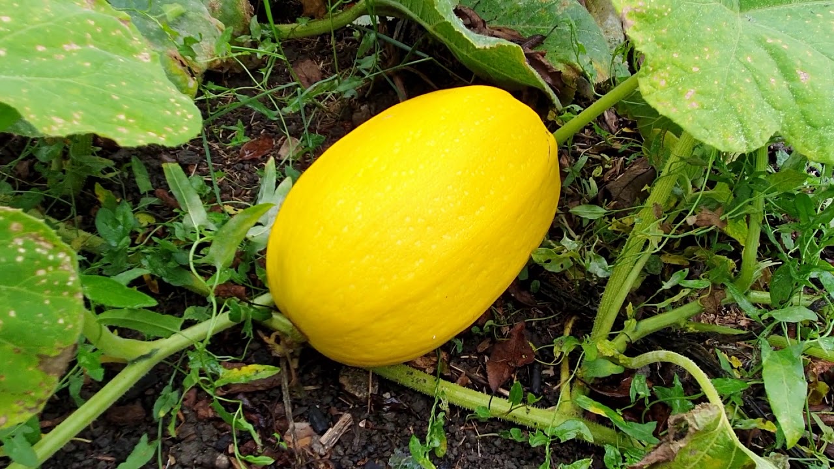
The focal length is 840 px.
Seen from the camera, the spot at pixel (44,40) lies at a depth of 18in.
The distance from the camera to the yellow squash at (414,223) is 22in.
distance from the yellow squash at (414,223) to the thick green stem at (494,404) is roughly 6in
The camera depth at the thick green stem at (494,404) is 24in.
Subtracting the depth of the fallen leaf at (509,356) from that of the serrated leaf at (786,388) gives -5in.
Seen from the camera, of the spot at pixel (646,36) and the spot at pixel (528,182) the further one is the spot at pixel (528,182).
